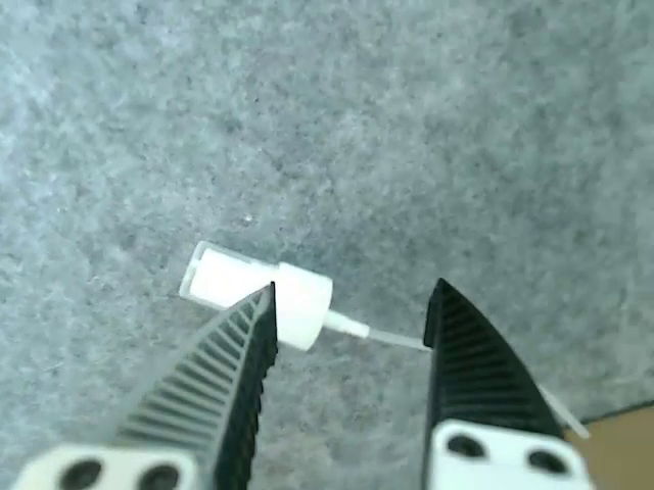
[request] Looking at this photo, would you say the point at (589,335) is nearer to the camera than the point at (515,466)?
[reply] no
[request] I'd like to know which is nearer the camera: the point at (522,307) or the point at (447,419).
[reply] point at (447,419)
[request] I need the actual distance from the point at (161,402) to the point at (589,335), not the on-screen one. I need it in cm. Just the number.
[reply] 14.8
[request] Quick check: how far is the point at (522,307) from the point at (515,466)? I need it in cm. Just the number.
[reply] 9.9
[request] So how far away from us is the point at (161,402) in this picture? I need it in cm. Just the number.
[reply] 8.8
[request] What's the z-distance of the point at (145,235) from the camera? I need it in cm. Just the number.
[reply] 14.5
